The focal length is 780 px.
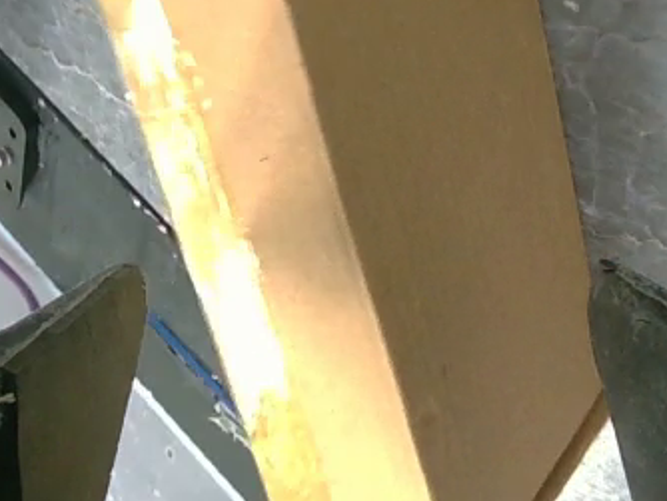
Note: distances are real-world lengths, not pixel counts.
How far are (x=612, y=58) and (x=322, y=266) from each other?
96 mm

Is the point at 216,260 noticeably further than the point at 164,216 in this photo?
No

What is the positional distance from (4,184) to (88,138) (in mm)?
88

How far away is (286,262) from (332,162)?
0.027 m

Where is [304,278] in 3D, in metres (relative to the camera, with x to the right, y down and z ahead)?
(-0.006, 0.005, 0.156)

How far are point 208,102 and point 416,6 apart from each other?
0.151 feet

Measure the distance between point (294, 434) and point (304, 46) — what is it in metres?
0.091

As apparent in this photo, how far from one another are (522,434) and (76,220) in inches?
11.41

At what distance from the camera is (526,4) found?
18.9 centimetres

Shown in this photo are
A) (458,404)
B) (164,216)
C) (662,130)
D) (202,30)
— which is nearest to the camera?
(202,30)

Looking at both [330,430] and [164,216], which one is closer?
[330,430]

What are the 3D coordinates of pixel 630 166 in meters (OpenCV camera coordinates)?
(0.078, -0.022, 0.199)

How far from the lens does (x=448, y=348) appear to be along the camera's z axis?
166 mm

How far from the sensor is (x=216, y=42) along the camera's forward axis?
141mm

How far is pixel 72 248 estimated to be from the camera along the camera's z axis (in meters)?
0.425

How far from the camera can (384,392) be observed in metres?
0.157

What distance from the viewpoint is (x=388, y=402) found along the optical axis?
0.158m

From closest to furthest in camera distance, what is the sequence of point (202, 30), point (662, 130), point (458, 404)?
point (202, 30) < point (458, 404) < point (662, 130)

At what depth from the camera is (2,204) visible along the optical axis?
45.3cm

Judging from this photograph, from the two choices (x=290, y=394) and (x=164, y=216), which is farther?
(x=164, y=216)

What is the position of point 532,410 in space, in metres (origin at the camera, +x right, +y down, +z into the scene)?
(0.049, 0.039, 0.192)

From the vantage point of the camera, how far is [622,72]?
7.45 inches

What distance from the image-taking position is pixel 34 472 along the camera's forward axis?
106 millimetres
